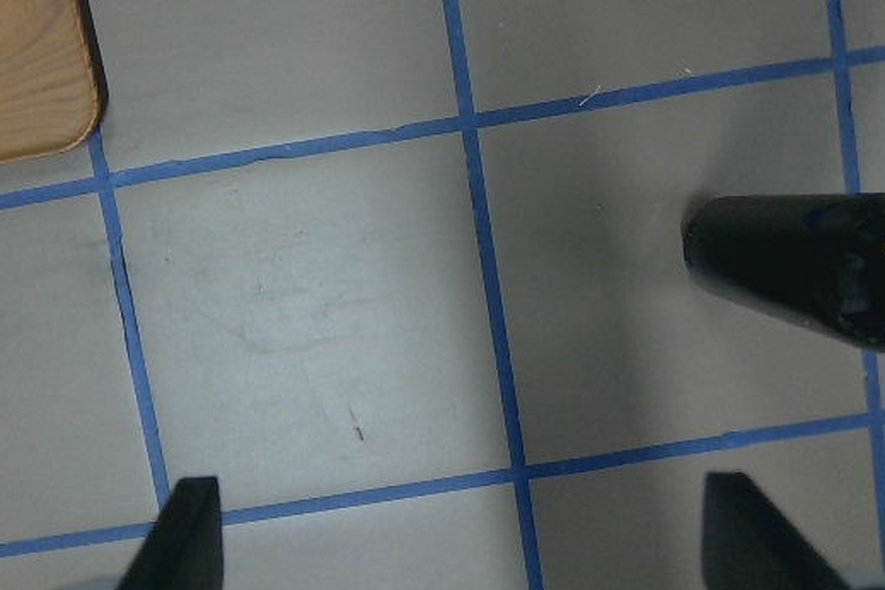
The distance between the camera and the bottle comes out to 0.34 m.
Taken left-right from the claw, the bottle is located 0.18 m to the right.
